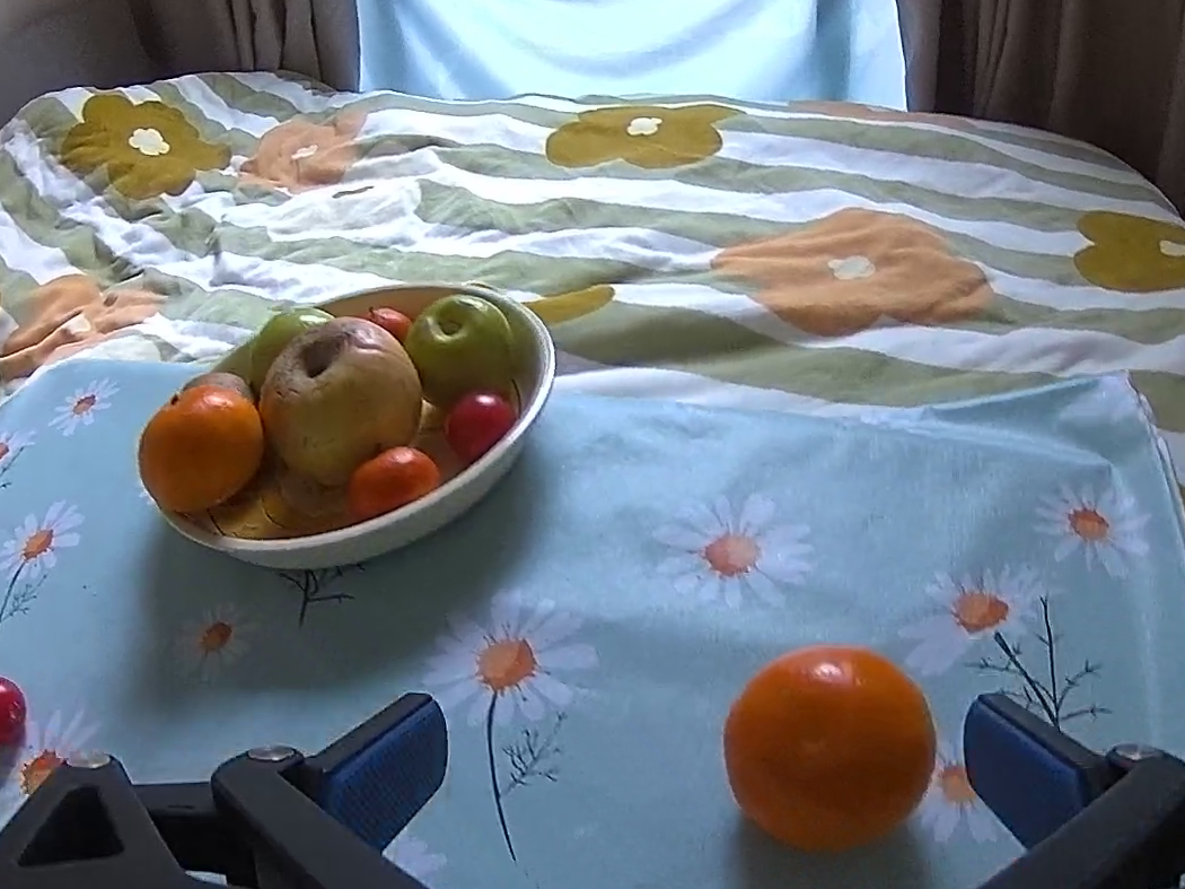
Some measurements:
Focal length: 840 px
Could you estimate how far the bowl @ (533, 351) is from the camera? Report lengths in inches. Depth: 14.6 inches.
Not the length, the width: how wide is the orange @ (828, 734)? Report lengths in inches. 2.3 inches or so.
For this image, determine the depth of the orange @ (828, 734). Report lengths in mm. It's 213 millimetres away.
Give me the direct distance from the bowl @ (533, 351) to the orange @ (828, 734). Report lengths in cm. They're about 23.2 centimetres apart.
